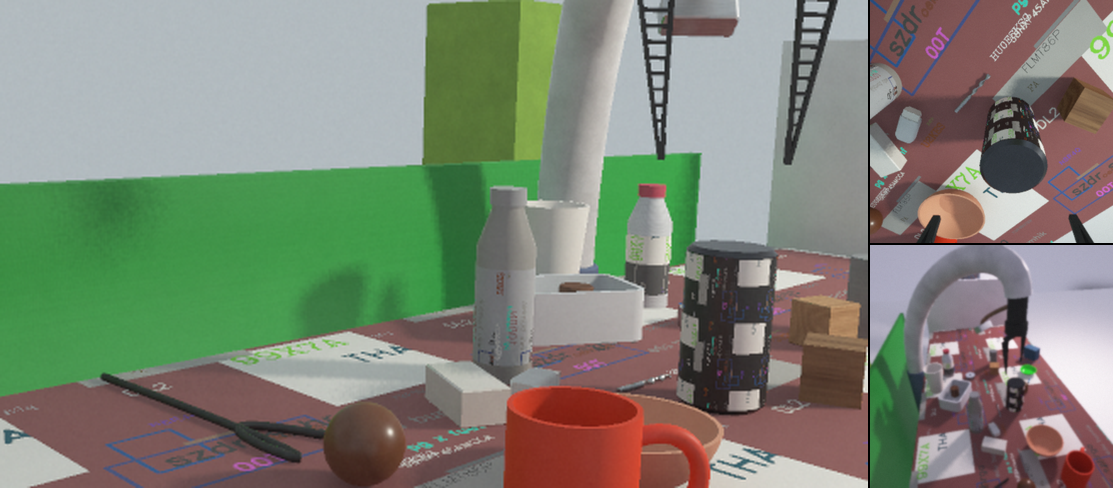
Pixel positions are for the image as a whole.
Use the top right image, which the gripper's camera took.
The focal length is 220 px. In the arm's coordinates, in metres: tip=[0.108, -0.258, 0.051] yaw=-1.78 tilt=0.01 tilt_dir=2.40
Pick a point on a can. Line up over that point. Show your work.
Can: pixel (1011, 148)
Where the gripper would land: (1004, 164)
Offset right in the image ≈ 0.006 m
Offset up in the image ≈ 0.018 m
Image right, in the arm's axes = (cos(yaw), sin(yaw)) = (cos(-1.78), sin(-1.78)) = (-0.208, -0.978)
Image up, in the arm's axes = (-sin(yaw), cos(yaw)) = (0.978, -0.208)
Move = offset right * image right + offset up * image up = 0.006 * (-0.208, -0.978) + 0.018 * (0.978, -0.208) = (0.016, -0.010) m
Goal = tip + move = (0.108, -0.258) + (0.016, -0.010) = (0.124, -0.268) m
Distance to move = sqrt(0.016^2 + (-0.010)^2) = 0.019 m
Lined up before moving (within 0.02 m)? 0.019 < 0.02, so yes
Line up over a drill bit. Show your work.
Drill bit: pixel (972, 92)
Where the gripper would land: (1004, 164)
Offset right in the image ≈ -0.042 m
Offset up in the image ≈ 0.030 m
Image right, in the arm's axes = (cos(yaw), sin(yaw)) = (cos(-1.78), sin(-1.78)) = (-0.208, -0.978)
Image up, in the arm's axes = (-sin(yaw), cos(yaw)) = (0.978, -0.208)
Move = offset right * image right + offset up * image up = -0.042 * (-0.208, -0.978) + 0.030 * (0.978, -0.208) = (0.038, 0.035) m
Goal = tip + move = (0.108, -0.258) + (0.038, 0.035) = (0.146, -0.223) m
Distance to move = sqrt(0.038^2 + 0.035^2) = 0.052 m
Lined up before moving (within 0.02 m)? 0.052 >= 0.02, so no
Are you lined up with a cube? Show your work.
Cube: pixel (1085, 106)
Where the gripper would land: (1004, 164)
Offset right in the image ≈ 0.095 m
Offset up in the image ≈ 0.026 m
Image right, in the arm's axes = (cos(yaw), sin(yaw)) = (cos(-1.78), sin(-1.78)) = (-0.208, -0.978)
Image up, in the arm's axes = (-sin(yaw), cos(yaw)) = (0.978, -0.208)
Move = offset right * image right + offset up * image up = 0.095 * (-0.208, -0.978) + 0.026 * (0.978, -0.208) = (0.006, -0.098) m
Goal = tip + move = (0.108, -0.258) + (0.006, -0.098) = (0.114, -0.356) m
Distance to move = sqrt(0.006^2 + (-0.098)^2) = 0.098 m
Lined up (within 0.02 m)? 0.098 >= 0.02, so no
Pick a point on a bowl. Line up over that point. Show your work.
Bowl: pixel (953, 213)
Where the gripper would land: (1004, 164)
Offset right in the image ≈ -0.098 m
Offset up in the image ≈ -0.199 m
Image right, in the arm's axes = (cos(yaw), sin(yaw)) = (cos(-1.78), sin(-1.78)) = (-0.208, -0.978)
Image up, in the arm's axes = (-sin(yaw), cos(yaw)) = (0.978, -0.208)
Move = offset right * image right + offset up * image up = -0.098 * (-0.208, -0.978) + (-0.199) * (0.978, -0.208) = (-0.174, 0.137) m
Goal = tip + move = (0.108, -0.258) + (-0.174, 0.137) = (-0.066, -0.121) m
Distance to move = sqrt((-0.174)^2 + 0.137^2) = 0.221 m
Lined up before moving (within 0.02 m)? 0.221 >= 0.02, so no
